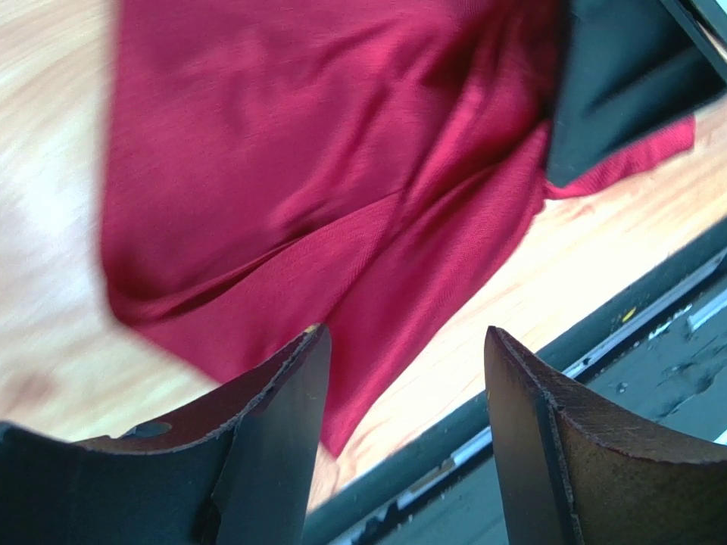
[INFO] the surface at 636,152 camera distance: 26.1 cm
[INFO] the surface at 288,361 → the surface at 442,329 length: 13.8 cm
[INFO] the surface at 12,249 farther than the surface at 288,361 by: 6.0 cm
[INFO] farther from lens, the surface at 513,501 or the surface at 442,329: the surface at 442,329
[INFO] depth to the surface at 421,467: 26.3 cm
[INFO] camera depth of the surface at 344,135: 20.3 cm
[INFO] distance the surface at 513,501 to the surface at 344,135: 15.0 cm
